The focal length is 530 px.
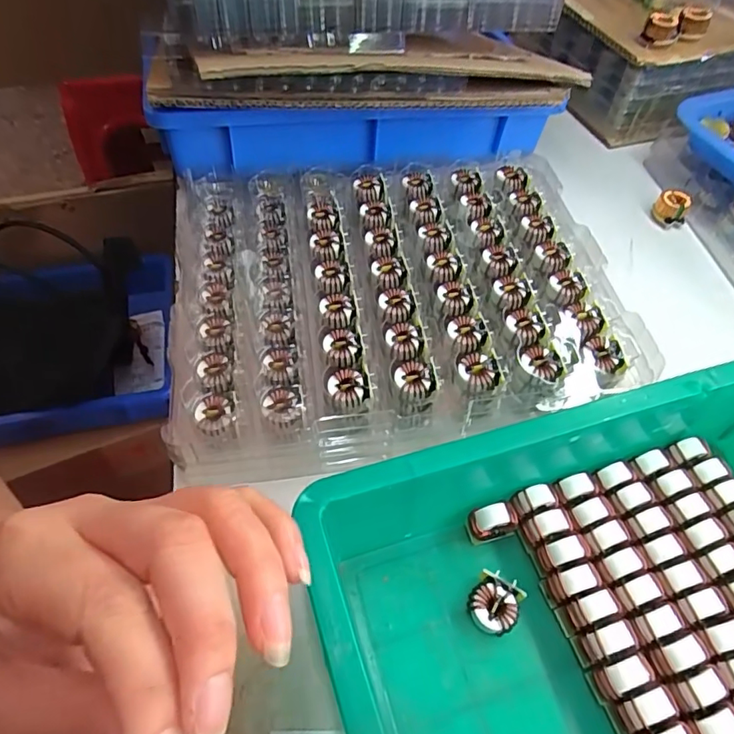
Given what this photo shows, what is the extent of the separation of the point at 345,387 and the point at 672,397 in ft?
0.588

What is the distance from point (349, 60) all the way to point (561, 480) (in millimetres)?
337

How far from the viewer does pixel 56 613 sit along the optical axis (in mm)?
126

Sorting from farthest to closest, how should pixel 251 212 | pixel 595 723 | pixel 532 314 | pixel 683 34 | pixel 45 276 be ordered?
pixel 45 276 → pixel 683 34 → pixel 251 212 → pixel 532 314 → pixel 595 723

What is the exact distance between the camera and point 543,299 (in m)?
0.364

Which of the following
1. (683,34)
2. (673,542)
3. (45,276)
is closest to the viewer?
(673,542)

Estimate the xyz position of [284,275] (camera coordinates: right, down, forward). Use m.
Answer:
(-0.061, -0.069, 0.394)

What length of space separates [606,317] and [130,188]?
60.4 cm

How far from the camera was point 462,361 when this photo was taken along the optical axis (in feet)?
1.079

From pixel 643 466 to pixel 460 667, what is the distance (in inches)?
6.08

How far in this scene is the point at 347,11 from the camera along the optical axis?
15.95 inches

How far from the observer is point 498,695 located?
0.850 feet

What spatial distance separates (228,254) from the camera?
0.405 metres

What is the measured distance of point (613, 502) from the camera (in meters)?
0.294

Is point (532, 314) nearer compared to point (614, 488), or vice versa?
point (614, 488)

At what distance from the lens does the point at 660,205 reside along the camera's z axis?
1.552ft

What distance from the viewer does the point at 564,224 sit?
16.14 inches

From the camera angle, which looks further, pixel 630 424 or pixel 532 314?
pixel 532 314

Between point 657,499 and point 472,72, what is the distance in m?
0.357

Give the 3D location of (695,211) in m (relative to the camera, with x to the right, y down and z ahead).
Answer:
(0.302, -0.143, 0.477)

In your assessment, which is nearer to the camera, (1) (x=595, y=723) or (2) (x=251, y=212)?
(1) (x=595, y=723)

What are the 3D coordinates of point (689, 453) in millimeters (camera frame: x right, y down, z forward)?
(194, 52, 312)

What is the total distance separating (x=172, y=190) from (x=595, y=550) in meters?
0.644
